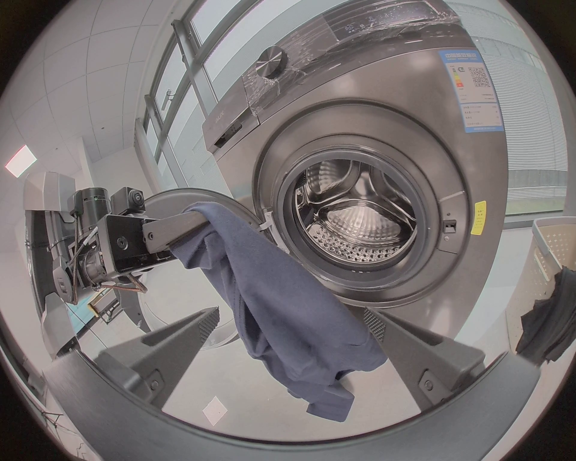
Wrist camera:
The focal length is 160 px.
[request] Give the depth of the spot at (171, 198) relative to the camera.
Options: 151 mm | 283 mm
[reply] 283 mm
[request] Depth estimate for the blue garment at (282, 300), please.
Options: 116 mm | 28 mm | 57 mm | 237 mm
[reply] 116 mm
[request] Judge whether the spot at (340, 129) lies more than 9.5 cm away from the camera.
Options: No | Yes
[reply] Yes
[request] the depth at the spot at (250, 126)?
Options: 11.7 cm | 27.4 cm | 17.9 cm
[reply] 27.4 cm
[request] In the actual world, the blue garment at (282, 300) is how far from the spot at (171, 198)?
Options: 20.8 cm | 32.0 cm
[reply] 32.0 cm
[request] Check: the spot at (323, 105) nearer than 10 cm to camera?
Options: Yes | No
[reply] No
